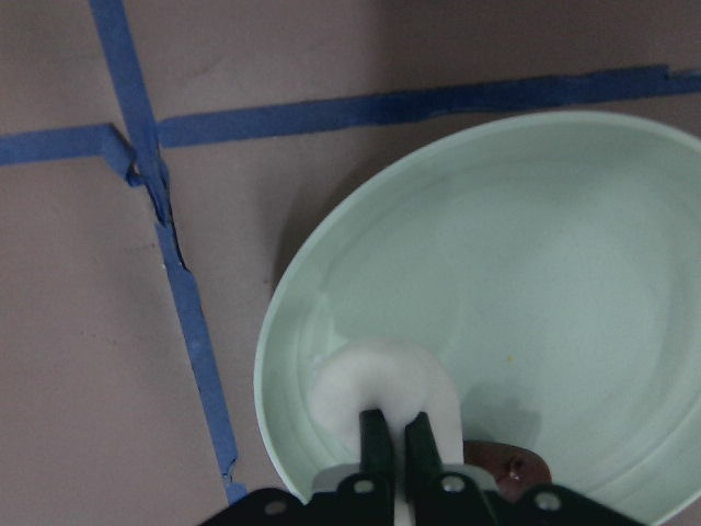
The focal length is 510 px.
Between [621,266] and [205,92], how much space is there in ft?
0.53

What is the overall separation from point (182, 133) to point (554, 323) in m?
0.15

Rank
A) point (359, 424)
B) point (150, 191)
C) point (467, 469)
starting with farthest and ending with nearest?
point (150, 191) > point (359, 424) > point (467, 469)

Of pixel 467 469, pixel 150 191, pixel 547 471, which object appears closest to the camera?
pixel 467 469

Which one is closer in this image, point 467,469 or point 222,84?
point 467,469

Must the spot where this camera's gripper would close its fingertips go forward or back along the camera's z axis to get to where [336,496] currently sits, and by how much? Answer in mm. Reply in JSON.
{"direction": "back", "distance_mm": 47}

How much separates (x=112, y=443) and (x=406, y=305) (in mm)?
142

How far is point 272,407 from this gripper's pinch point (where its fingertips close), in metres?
0.05

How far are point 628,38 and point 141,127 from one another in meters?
0.16

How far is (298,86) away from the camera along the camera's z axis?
0.16 meters

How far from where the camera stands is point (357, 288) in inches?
7.41

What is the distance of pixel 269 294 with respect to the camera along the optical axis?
0.634 feet

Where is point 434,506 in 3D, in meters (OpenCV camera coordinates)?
(0.017, 0.051, 0.108)

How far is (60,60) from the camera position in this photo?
15.6 cm

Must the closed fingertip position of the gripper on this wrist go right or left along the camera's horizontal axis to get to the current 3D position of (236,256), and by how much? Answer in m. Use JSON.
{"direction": "left", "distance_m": 0.055}

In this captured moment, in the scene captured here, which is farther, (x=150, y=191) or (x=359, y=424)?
(x=150, y=191)

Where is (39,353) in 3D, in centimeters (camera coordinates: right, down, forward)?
(-12.3, 3.5, 19.9)

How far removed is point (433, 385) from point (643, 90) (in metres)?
0.12

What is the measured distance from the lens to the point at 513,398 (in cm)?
21.4

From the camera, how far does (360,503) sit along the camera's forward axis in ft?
0.36

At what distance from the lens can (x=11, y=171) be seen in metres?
0.17

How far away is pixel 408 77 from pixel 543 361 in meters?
0.12

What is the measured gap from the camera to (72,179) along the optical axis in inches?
6.76

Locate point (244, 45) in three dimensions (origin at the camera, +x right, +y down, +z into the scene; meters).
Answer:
(-0.034, -0.068, 0.157)

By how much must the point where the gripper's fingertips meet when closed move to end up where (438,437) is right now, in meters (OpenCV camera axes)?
(0.015, -0.002, 0.003)

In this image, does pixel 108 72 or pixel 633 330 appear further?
pixel 633 330

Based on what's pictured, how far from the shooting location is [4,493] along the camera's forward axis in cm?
22.8
